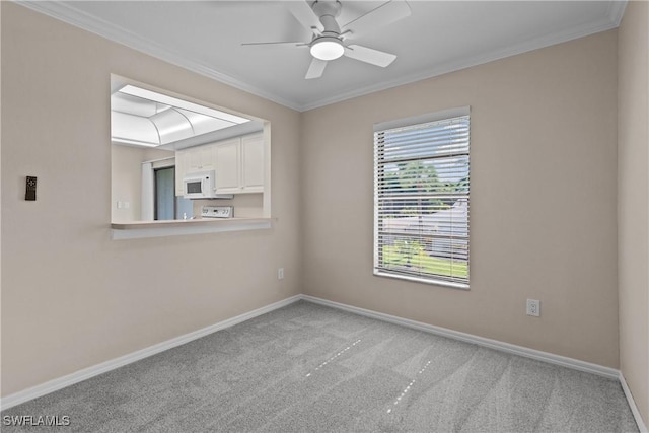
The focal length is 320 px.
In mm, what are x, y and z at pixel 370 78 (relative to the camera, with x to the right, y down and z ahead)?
(452, -1351, 3164)

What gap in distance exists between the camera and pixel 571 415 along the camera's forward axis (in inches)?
71.6

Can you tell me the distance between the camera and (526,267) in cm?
252

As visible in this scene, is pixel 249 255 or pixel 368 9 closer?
pixel 368 9

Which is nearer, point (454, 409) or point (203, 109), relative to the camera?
point (454, 409)

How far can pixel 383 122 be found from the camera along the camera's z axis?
10.8 ft

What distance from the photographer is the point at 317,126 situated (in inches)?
151

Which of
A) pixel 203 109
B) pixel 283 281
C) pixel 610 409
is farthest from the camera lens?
pixel 283 281

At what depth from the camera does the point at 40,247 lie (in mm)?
2025

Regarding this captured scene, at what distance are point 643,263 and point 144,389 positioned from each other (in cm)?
294

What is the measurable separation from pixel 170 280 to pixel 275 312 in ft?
4.08

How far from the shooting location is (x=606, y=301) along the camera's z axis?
2.22m

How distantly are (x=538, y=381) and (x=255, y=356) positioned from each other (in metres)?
2.02

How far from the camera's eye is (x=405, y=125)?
124 inches

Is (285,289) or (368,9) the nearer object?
(368,9)

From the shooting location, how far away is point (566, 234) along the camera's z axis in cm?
235

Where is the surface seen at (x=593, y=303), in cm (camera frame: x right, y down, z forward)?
(189, 61, 227)

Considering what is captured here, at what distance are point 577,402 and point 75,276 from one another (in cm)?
328

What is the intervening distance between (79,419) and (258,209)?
2.89 meters

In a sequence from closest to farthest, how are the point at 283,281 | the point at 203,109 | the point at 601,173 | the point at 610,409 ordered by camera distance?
1. the point at 610,409
2. the point at 601,173
3. the point at 203,109
4. the point at 283,281

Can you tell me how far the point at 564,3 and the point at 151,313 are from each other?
11.9 feet

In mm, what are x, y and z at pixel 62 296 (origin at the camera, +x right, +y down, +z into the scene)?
(-1722, 526, 2121)

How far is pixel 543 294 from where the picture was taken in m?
2.45
